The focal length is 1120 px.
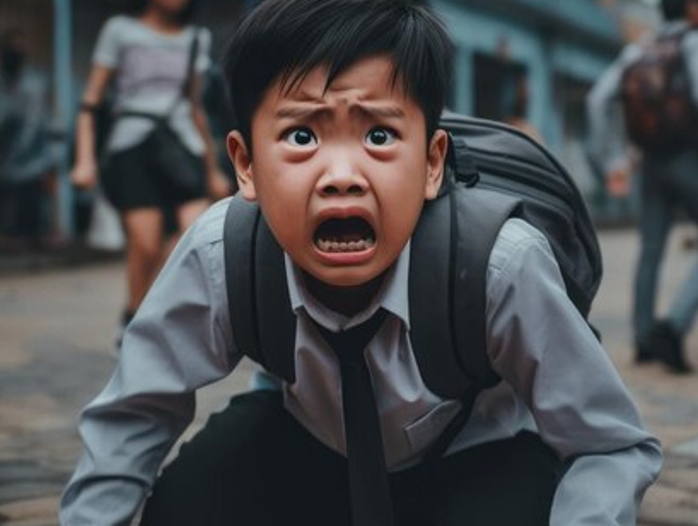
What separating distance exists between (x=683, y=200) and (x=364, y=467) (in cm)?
385

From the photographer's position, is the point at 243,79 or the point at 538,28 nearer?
the point at 243,79

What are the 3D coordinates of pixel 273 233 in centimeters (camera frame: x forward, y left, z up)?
(182, 12, 5)

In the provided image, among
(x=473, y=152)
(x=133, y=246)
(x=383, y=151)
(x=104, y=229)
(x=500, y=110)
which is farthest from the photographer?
(x=500, y=110)

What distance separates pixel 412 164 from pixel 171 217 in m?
3.71

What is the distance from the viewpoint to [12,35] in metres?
12.1

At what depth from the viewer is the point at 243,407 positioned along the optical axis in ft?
7.85

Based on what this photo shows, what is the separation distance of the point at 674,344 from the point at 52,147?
9.46 m

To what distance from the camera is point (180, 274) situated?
1.98m

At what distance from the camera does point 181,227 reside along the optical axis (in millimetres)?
5295

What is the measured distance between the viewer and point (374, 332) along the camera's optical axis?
74.7 inches

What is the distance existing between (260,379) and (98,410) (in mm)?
781

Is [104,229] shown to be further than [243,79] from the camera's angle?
Yes

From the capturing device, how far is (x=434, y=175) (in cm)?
190

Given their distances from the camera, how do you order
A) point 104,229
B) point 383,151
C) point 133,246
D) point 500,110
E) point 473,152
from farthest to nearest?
1. point 500,110
2. point 104,229
3. point 133,246
4. point 473,152
5. point 383,151

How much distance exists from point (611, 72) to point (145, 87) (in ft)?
7.49

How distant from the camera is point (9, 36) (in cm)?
1210

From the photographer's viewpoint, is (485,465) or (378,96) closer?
(378,96)

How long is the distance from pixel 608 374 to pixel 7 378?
356 cm

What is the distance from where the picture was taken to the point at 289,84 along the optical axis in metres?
1.78

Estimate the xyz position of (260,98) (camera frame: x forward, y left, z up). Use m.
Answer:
(1.84, 0.15, 0.27)

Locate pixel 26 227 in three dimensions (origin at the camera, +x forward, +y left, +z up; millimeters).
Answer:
(12618, 3601, 390)

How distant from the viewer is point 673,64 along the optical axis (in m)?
5.22
